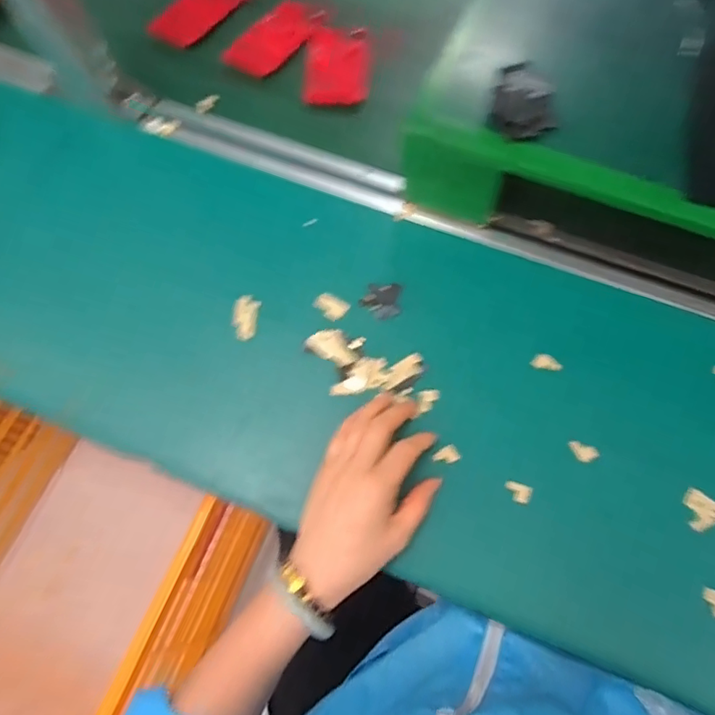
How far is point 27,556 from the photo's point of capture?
105.3 centimetres

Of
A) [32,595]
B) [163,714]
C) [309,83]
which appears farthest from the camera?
[32,595]

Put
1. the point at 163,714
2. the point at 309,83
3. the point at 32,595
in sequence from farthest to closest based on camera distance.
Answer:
the point at 32,595
the point at 309,83
the point at 163,714

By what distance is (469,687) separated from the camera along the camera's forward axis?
1.323 feet

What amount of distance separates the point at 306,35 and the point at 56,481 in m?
0.966

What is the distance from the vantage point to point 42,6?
488mm

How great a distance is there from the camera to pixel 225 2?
62.5cm

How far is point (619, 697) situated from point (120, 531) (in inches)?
37.95

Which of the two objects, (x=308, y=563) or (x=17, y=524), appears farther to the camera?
(x=17, y=524)

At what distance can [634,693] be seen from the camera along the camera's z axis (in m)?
0.392

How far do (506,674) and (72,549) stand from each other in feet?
3.031

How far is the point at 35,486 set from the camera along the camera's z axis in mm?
1101

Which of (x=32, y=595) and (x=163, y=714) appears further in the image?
(x=32, y=595)

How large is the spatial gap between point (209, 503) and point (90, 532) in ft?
1.504

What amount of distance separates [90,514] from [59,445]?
150mm

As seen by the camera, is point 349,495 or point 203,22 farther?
point 203,22

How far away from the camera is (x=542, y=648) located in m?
0.433

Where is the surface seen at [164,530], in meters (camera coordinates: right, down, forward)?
(-0.375, 0.336, 1.119)

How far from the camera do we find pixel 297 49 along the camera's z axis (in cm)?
59.3

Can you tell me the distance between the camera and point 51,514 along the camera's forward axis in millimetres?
1099

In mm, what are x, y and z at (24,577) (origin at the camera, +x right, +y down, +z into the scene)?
(-587, 386, 1033)

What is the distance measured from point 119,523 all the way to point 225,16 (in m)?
0.931

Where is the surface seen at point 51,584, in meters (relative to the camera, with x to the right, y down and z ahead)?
(-0.541, 0.399, 1.035)
